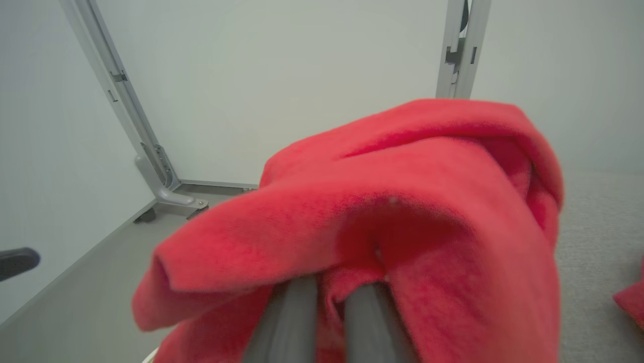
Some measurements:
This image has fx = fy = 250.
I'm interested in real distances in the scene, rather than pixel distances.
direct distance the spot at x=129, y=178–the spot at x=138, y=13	0.495m
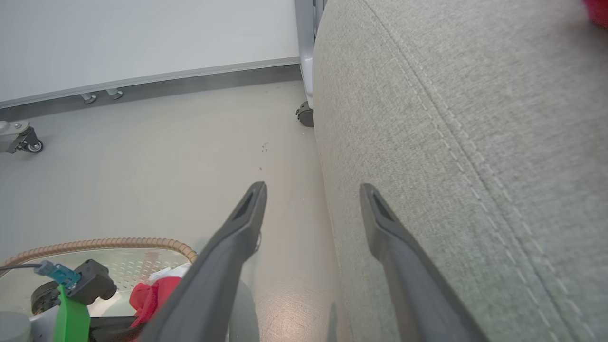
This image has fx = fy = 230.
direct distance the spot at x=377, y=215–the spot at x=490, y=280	0.046m
